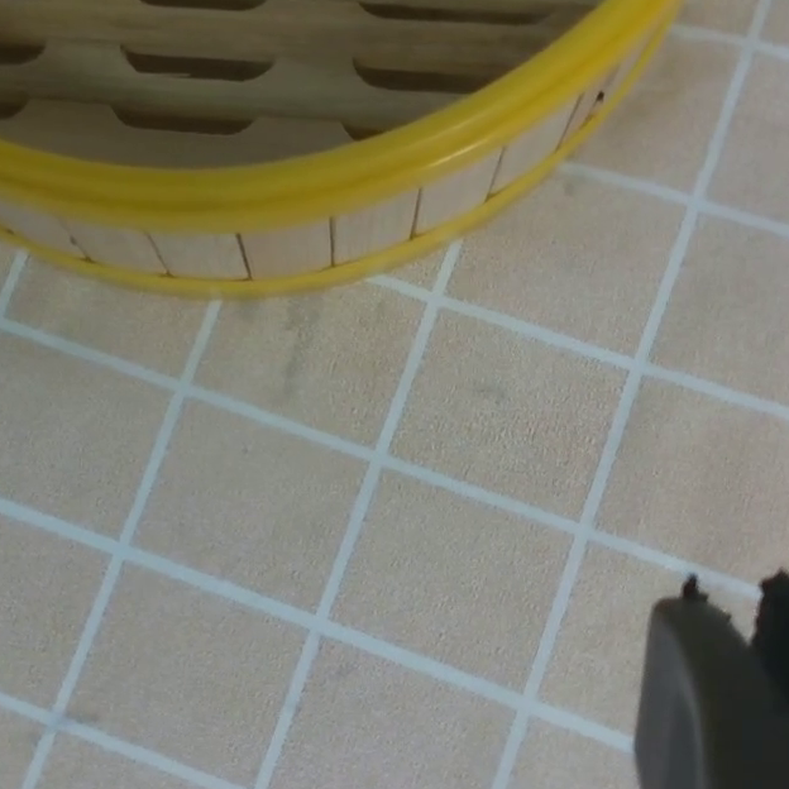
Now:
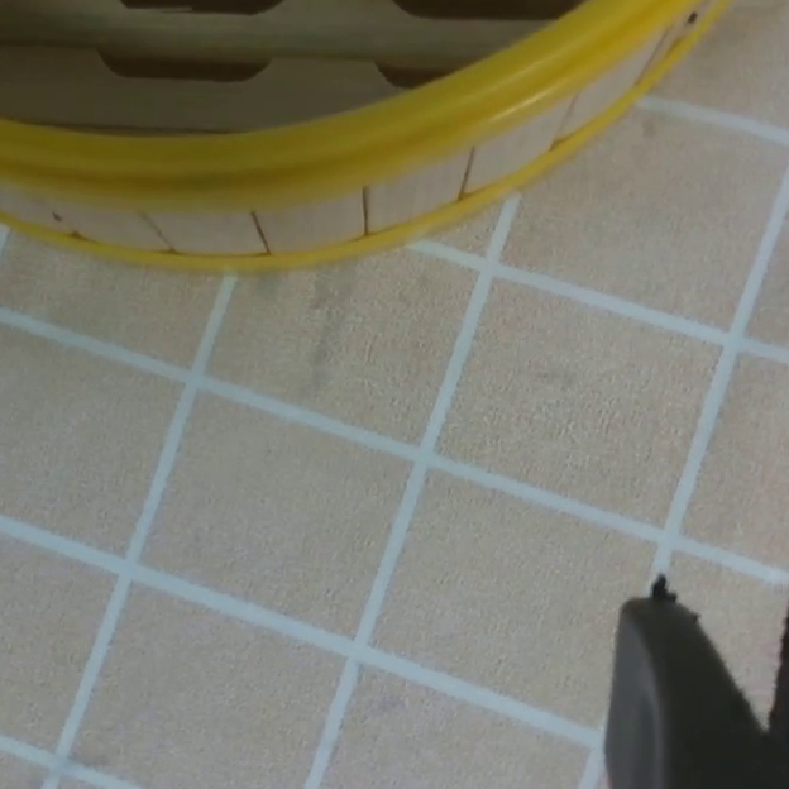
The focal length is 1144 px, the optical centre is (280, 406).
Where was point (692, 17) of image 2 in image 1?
[600, 95]
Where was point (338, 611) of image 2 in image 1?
[302, 589]
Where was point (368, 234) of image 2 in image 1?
[334, 265]
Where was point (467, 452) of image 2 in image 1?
[415, 453]
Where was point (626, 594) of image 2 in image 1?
[548, 577]
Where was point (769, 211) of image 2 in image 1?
[669, 258]
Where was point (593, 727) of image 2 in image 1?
[519, 692]
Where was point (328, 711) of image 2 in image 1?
[291, 675]
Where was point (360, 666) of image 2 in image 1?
[321, 637]
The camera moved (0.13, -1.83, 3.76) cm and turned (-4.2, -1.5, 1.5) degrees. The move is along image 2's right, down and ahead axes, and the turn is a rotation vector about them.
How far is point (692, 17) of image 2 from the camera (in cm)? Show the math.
Match in image 1: (600, 95)
Lens distortion: small
With the camera's turn undone = (600, 95) rotated by (4.2, 1.5, -1.5) degrees = (631, -9)
Shift in x = 631 - 692 = -61 px
Pixels from centre = 631 - 280 = 351 px
Depth = (focal length × move right - pixels from centre × move ahead) / shift = (1144 × 0.13 - 351 × 3.76) / (-61) = (148.72 - 1319.76) / (-61) = -1171.04 / (-61) = 19.2 cm
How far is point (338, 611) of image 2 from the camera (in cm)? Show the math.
Match in image 1: (302, 589)
Lens distortion: small
With the camera's turn undone = (302, 589) rotated by (4.2, 1.5, -1.5) degrees = (335, 503)
Shift in y = 503 - 611 = -108 px
Pixels from centre = 503 - 406 = 97 px
Depth = (focal length × move down - pixels from centre × move ahead) / shift = (1144 × (-1.83) - 97 × 3.76) / (-108) = (-2093.52 - 364.72) / (-108) = -2458.24 / (-108) = 22.8 cm
